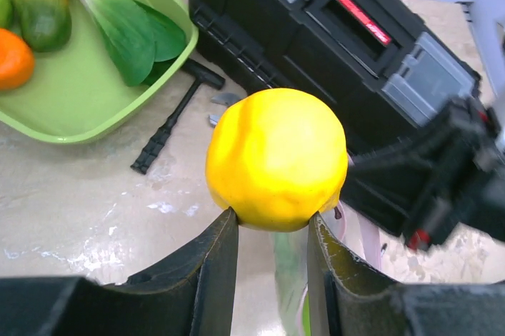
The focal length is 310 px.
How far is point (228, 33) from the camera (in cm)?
42.3
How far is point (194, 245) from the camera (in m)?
0.097
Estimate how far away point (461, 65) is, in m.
0.445
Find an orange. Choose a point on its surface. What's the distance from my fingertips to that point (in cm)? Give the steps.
Where the fingertips would meet: at (274, 217), depth ~ 14.8 cm
Orange: at (8, 61), depth ~ 37.8 cm
Forward = object depth - fingertip depth = 37.8 - 14.8 = 23.0 cm
Right of the fingertips ~ -34.1 cm
Down from the fingertips ~ -15.4 cm
Distance = sqrt(forward**2 + right**2 + down**2) = sqrt(23.0**2 + (-34.1)**2 + (-15.4)**2) = 43.9 cm
